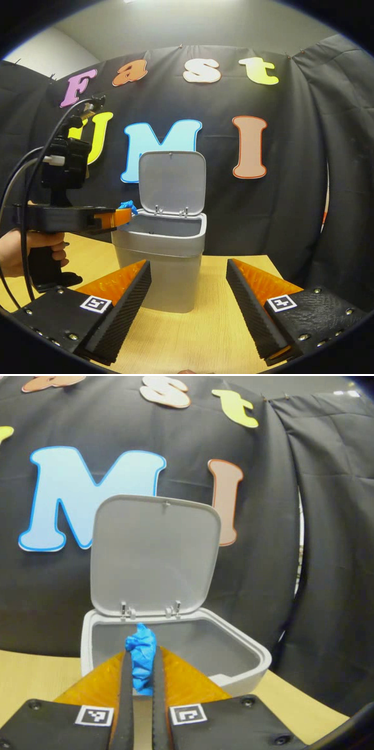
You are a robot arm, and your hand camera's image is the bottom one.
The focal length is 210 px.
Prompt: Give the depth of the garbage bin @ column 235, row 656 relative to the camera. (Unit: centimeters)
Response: Roughly 26.0 cm.

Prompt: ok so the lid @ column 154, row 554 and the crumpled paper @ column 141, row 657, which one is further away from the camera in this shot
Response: That's the lid.

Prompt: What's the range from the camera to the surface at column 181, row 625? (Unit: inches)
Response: I'd say 14.1 in.

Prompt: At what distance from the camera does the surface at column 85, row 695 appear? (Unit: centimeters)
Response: It's roughly 6.8 cm from the lens.

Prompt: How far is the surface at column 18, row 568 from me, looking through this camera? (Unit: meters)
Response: 0.397 m, roughly.

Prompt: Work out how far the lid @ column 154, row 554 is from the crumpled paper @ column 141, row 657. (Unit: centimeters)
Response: Straight line: 21.7 cm.

